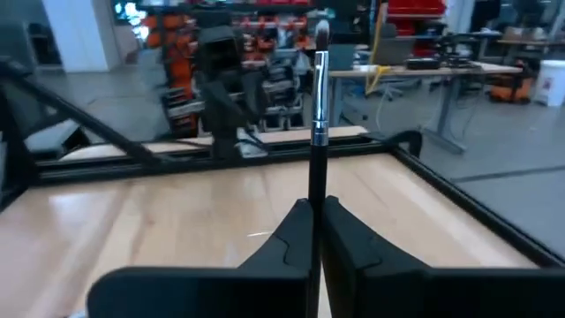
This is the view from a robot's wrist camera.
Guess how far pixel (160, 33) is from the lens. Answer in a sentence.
As far as I can tell, pixel (160, 33) is 204 centimetres from the camera.
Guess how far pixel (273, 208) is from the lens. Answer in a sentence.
As far as I can tell, pixel (273, 208) is 45 centimetres from the camera.
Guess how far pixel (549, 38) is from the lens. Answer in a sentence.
As far as I can tell, pixel (549, 38) is 398 centimetres from the camera.
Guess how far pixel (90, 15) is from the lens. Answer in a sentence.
As far as I can tell, pixel (90, 15) is 390 centimetres from the camera.
